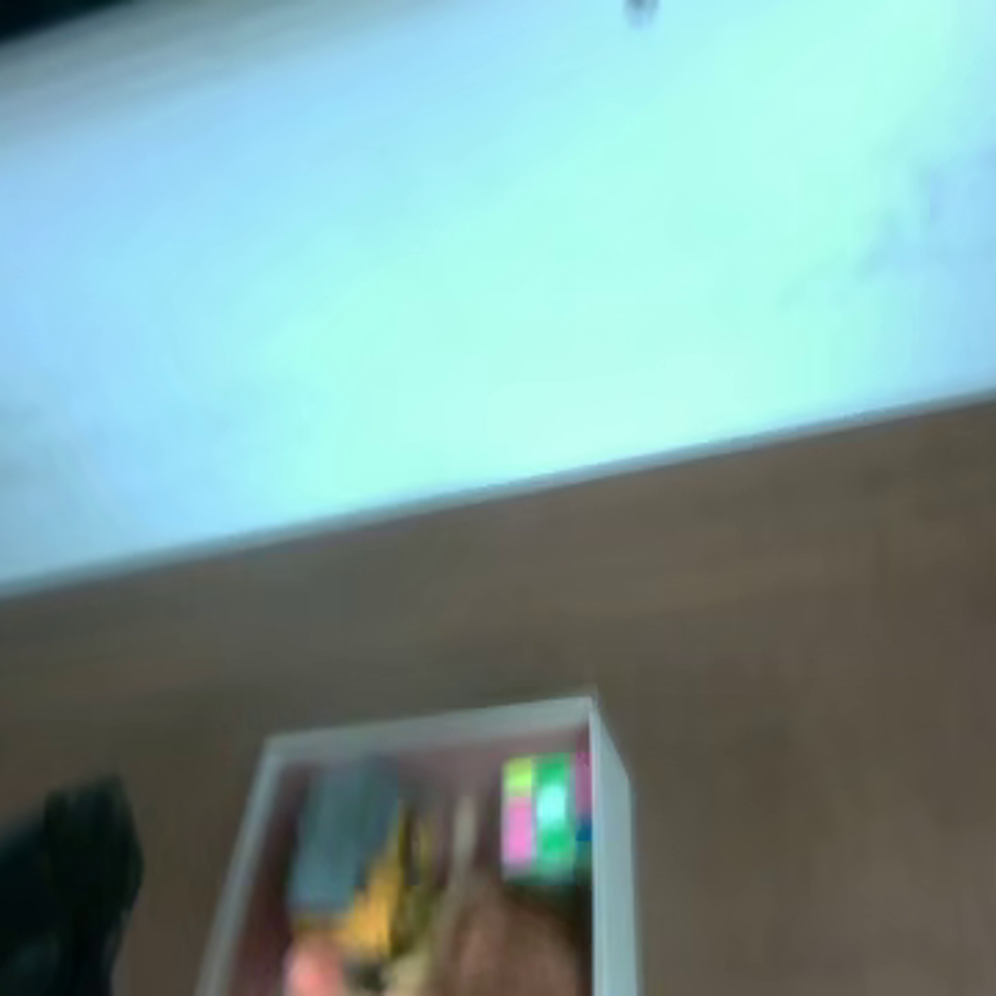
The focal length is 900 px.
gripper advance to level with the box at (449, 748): 32.6 cm
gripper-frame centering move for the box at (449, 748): left by 6.8 cm, down by 26.6 cm
